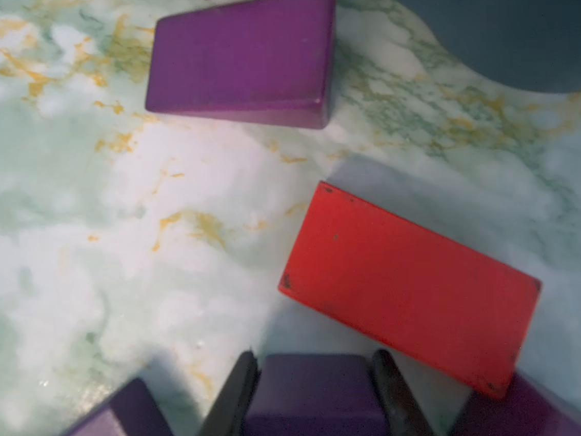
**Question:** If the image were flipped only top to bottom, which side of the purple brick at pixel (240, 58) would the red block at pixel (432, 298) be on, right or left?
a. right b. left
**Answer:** a

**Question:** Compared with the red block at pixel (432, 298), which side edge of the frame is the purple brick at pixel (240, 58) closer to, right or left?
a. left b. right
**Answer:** a

